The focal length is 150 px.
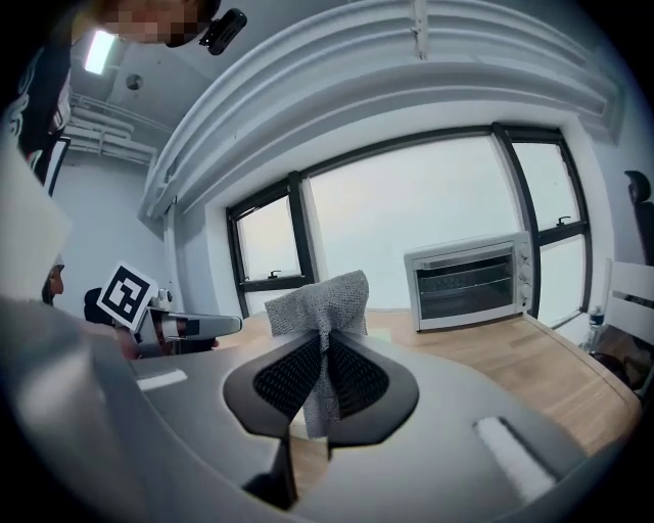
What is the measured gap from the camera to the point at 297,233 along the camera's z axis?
3.840 feet

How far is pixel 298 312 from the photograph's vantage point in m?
0.110

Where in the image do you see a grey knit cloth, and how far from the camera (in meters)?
(321, 297), 0.110 meters

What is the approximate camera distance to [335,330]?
0.337 feet

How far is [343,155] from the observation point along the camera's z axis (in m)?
1.047

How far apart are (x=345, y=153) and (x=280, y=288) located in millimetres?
1233

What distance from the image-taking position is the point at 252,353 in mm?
65

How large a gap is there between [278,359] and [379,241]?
41.88 inches

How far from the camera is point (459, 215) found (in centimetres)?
82.7

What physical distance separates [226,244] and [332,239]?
3.791 ft

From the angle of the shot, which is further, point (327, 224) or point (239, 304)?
point (239, 304)

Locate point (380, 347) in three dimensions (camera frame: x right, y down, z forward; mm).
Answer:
(30, 51, 77)

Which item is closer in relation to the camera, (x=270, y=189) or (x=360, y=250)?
(x=360, y=250)

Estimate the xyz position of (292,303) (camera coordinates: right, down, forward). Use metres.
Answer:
(-0.026, 0.035, 0.112)

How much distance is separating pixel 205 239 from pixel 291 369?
5.628 ft

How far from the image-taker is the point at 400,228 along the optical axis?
38.66 inches

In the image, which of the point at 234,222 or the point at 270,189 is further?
the point at 234,222

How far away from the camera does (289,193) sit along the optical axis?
118.8 centimetres
